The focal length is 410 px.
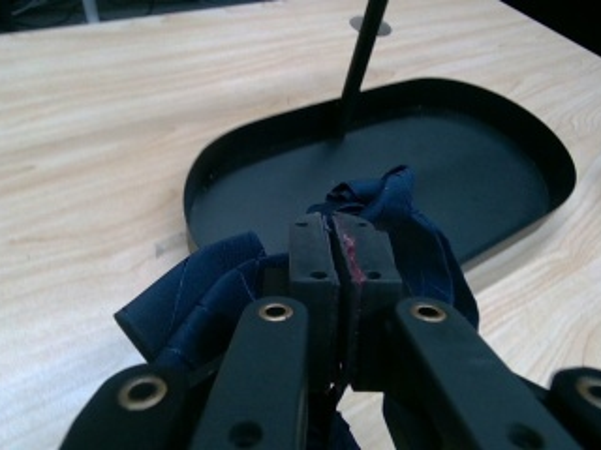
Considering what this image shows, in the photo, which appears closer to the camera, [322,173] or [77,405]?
[77,405]

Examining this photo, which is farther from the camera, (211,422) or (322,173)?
(322,173)

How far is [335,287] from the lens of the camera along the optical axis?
78 millimetres

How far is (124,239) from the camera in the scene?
23.9 cm

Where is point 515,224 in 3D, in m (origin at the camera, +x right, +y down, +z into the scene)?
(0.155, -0.001, 0.298)

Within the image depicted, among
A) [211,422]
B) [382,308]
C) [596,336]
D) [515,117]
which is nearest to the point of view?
[211,422]

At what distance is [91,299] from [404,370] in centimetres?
19.4

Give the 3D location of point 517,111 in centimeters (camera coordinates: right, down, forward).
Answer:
(18.1, -9.5, 34.6)

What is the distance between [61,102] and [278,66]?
7.48 inches

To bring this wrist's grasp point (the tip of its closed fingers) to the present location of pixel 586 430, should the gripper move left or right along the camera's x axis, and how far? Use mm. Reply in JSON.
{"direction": "right", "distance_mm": 30}

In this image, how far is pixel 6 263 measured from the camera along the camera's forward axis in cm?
21.6

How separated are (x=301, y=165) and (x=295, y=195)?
0.031 m

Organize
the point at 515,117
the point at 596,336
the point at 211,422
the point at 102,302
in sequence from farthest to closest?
the point at 515,117
the point at 596,336
the point at 102,302
the point at 211,422

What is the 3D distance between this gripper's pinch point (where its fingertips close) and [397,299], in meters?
0.038

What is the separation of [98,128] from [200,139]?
7.4 cm

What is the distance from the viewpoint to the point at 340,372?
8.4 cm

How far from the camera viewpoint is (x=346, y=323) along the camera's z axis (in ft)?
0.265

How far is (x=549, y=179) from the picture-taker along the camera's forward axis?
1.073 feet

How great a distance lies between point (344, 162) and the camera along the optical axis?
1.015 feet

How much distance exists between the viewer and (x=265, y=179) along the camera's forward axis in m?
0.285

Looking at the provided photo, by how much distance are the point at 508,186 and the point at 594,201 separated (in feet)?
0.245

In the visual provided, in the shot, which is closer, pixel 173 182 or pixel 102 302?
pixel 102 302

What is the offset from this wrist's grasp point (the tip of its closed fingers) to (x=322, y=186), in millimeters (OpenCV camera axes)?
(9, -35, 175)

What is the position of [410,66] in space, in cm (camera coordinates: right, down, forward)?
(11.3, -16.4, 42.4)

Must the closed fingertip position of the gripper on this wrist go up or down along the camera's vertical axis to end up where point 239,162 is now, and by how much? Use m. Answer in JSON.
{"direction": "up", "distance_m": 0.052}

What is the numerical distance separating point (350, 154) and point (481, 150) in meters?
0.118

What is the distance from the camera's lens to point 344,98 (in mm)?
299
